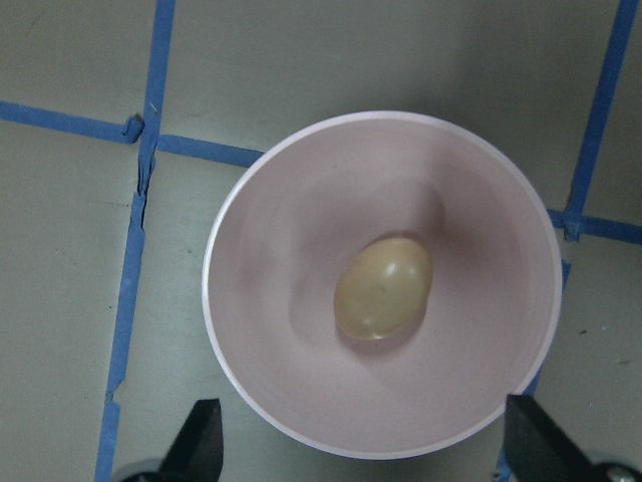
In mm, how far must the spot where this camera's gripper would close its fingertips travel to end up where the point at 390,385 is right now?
85

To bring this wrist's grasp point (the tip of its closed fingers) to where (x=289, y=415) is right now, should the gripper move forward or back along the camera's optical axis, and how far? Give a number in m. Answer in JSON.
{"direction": "forward", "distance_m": 0.047}

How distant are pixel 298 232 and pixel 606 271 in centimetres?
17.3

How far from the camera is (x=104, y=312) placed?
269 mm

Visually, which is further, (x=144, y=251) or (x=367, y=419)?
(x=144, y=251)

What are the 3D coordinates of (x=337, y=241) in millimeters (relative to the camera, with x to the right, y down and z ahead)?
(8, -1, 253)

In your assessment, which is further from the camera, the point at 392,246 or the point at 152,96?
the point at 152,96

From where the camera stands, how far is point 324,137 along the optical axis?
19.2cm

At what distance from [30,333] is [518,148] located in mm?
296

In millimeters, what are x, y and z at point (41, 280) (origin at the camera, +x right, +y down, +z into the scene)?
(-162, 22, 267)

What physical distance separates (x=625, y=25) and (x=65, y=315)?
1.131ft

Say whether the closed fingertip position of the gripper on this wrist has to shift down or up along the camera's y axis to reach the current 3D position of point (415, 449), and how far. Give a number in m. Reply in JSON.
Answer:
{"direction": "down", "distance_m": 0.032}

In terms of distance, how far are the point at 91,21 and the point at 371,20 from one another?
14.7 centimetres

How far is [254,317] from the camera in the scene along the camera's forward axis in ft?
0.751

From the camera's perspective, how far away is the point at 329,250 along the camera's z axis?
0.254 metres

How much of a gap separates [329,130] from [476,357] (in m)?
0.128

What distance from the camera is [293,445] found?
28.0cm

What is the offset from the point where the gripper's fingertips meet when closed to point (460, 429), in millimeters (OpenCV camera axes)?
(47, 24, 43)

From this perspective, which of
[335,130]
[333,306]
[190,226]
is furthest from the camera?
[190,226]

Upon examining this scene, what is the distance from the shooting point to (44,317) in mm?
270

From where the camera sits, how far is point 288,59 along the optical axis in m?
0.246

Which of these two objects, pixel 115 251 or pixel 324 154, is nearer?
pixel 324 154

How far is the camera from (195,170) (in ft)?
0.840

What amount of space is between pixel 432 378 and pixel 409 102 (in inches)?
5.64

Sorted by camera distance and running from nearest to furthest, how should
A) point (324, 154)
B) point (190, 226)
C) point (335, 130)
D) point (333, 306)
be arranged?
point (335, 130) → point (324, 154) → point (333, 306) → point (190, 226)

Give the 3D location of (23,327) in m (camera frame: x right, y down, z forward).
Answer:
(-0.176, 0.050, 0.271)

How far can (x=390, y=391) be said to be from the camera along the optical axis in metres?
0.237
